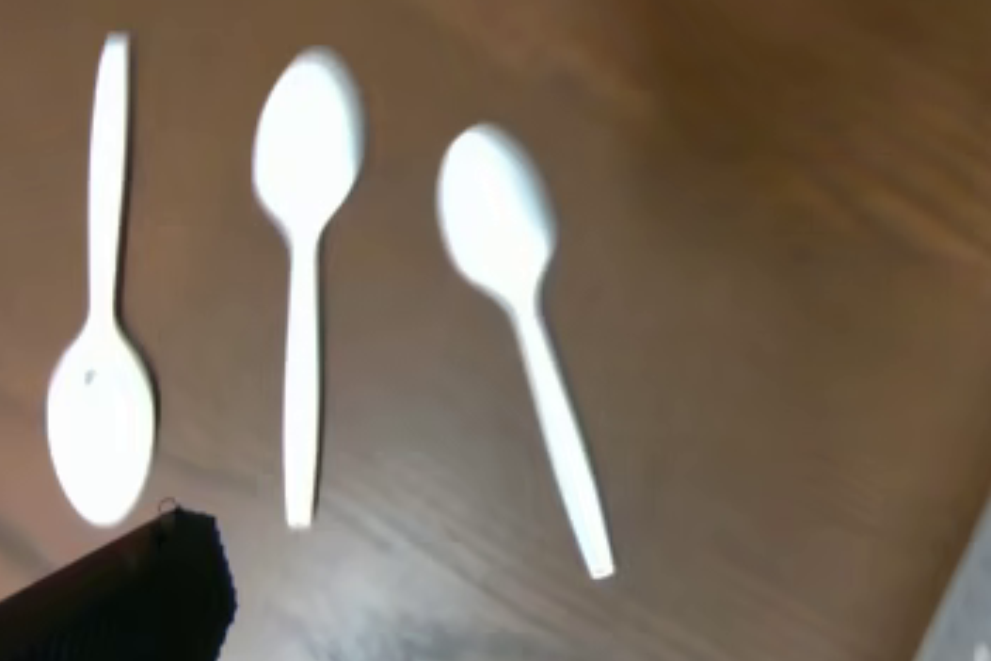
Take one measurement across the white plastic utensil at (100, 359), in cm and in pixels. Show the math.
True size ≈ 16.7 cm
Opposite edges: (100, 63), (100, 523)
Size in pixels = 523 - 63 = 460 px
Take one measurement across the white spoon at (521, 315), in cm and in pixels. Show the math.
True size ≈ 17.0 cm
Opposite edges: (469, 130), (597, 578)
Size in pixels = √((597 - 469)² + (578 - 130)²) = 466 px
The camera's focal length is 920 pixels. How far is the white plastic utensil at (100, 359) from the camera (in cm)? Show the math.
Distance from the camera = focal length · true size / size in pixels = 920 · 16.7 / 460 = 33.4 cm
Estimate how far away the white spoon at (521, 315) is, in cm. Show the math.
Distance from the camera = focal length · true size / size in pixels = 920 · 17.0 / 466 = 33.6 cm
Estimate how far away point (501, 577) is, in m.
0.330
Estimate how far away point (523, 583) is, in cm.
33.0
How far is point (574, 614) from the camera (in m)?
0.330
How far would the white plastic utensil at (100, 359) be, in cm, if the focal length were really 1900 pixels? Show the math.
Distance from the camera = focal length · true size / size in pixels = 1900 · 16.7 / 460 = 69.0 cm
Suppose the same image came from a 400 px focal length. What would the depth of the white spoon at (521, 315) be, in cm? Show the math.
Distance from the camera = focal length · true size / size in pixels = 400 · 17.0 / 466 = 14.6 cm
